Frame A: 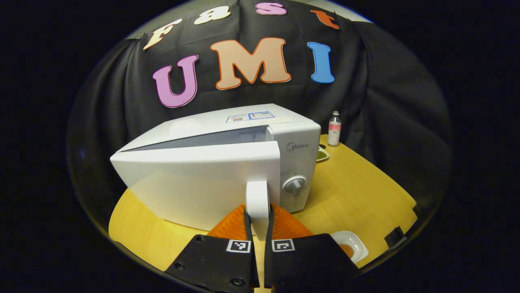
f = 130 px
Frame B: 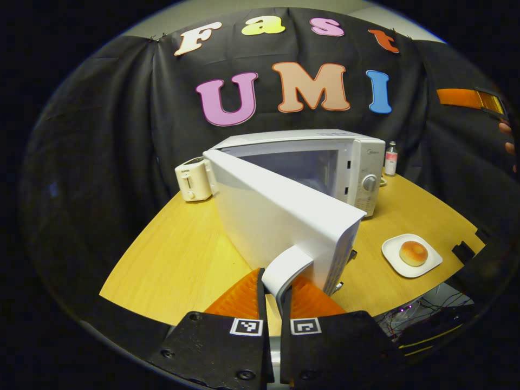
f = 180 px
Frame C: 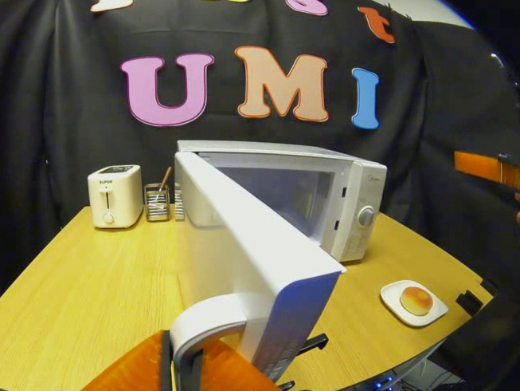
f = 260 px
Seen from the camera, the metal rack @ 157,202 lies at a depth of 64.6 cm.
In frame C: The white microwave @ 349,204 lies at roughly 48.6 cm from the camera.
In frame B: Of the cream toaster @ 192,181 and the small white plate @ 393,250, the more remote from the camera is the cream toaster.
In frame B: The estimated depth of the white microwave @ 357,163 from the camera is 33.5 cm.
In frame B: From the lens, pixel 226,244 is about 40.7 cm away.
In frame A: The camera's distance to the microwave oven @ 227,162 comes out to 11.2 cm.
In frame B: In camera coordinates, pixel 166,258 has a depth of 36.2 cm.
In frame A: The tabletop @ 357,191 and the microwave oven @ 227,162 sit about 39.6 cm from each other.
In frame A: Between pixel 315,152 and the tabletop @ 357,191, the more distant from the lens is the tabletop @ 357,191.
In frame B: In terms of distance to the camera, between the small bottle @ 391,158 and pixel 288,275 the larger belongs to the small bottle @ 391,158.
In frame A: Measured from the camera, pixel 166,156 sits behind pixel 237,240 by 5.0 cm.
